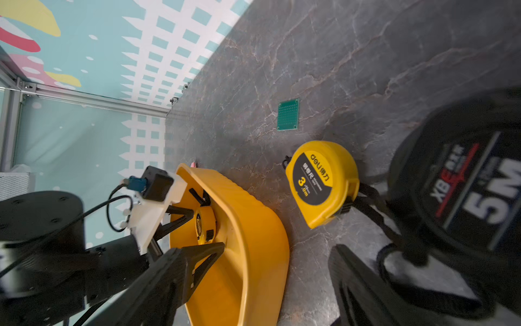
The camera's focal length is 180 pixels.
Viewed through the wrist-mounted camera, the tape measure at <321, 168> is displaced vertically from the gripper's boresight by 21 mm up.
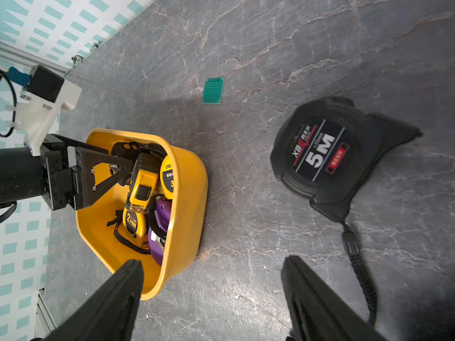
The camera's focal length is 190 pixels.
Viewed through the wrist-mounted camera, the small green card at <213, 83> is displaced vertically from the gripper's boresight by 66 mm up.
